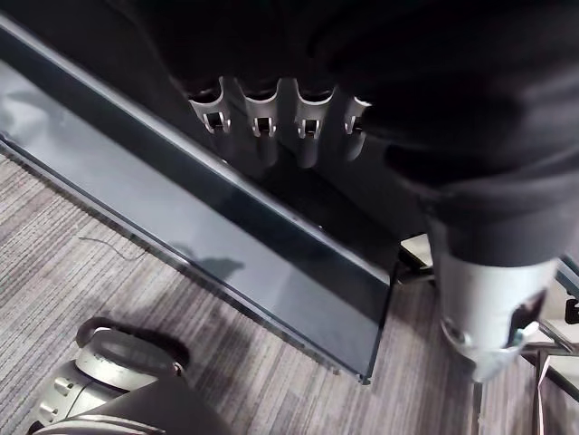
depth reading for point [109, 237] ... 52.9 centimetres
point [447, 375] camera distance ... 79.8 centimetres
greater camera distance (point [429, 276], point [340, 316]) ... point [429, 276]
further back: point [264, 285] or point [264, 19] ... point [264, 285]
